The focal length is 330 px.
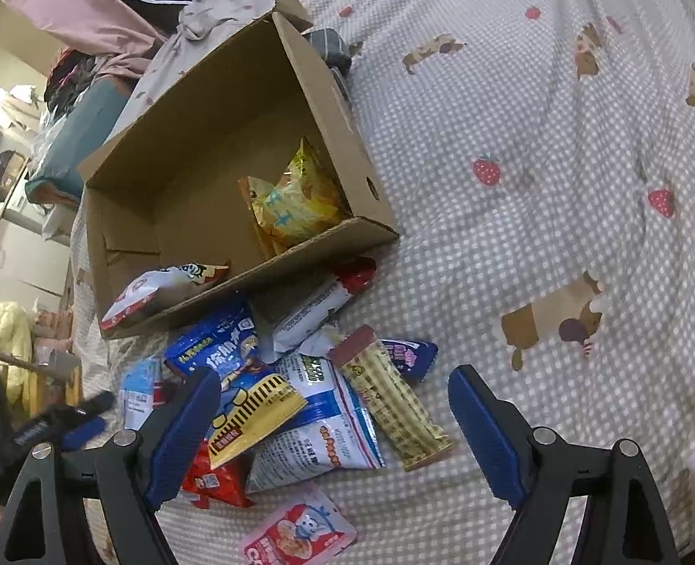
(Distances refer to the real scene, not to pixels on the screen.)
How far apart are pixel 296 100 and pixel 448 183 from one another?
0.168 m

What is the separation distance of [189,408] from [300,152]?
0.187 meters

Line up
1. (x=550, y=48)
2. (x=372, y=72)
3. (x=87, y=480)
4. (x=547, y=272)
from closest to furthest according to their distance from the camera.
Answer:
(x=87, y=480) → (x=547, y=272) → (x=550, y=48) → (x=372, y=72)

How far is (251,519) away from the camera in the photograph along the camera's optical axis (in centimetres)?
20.7

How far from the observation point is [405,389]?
7.31 inches

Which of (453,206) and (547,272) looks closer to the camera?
(547,272)

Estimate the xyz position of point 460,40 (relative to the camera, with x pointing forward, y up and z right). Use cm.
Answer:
(25.7, 24.8, 11.9)

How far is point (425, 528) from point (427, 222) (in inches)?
8.07

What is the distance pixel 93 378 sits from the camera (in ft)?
1.346

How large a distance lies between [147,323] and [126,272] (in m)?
0.117

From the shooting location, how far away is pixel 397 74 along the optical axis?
0.953 feet

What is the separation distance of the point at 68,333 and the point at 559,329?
2.550 meters

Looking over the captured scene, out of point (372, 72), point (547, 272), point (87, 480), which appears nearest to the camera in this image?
point (87, 480)

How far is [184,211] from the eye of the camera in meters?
0.341

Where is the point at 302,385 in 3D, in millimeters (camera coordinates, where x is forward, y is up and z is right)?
(207, -67, -29)

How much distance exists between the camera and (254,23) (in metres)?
0.180

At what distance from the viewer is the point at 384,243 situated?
0.238 metres

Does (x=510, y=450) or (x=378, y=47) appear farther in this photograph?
(x=378, y=47)

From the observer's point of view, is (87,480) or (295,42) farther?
(295,42)

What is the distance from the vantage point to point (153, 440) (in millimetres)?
68

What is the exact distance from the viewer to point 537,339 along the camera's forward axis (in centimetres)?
16.8

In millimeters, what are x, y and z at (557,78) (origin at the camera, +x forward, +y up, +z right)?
(193, 168, 177)

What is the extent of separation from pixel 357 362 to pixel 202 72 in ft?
0.831
